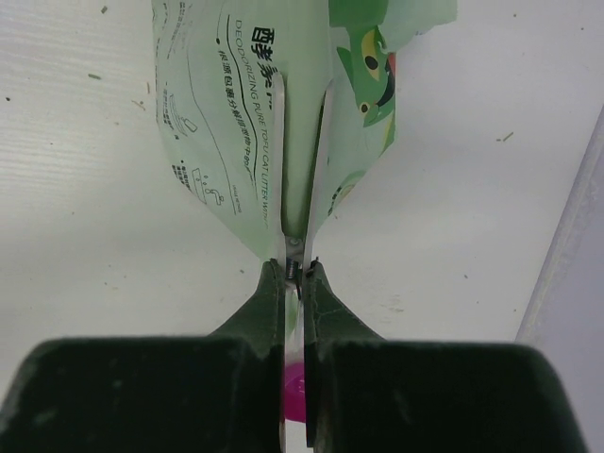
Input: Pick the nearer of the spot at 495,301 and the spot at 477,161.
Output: That would be the spot at 477,161.
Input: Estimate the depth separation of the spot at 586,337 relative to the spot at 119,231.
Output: 0.163 m more distance.
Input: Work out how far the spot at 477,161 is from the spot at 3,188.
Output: It comes to 0.440 m.
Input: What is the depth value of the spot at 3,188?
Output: Looks like 0.265 m.
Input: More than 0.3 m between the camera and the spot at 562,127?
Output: yes
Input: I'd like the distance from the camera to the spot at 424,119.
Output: The spot at 424,119 sits about 0.368 m away.
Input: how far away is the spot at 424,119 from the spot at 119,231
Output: Estimated: 0.303 m.
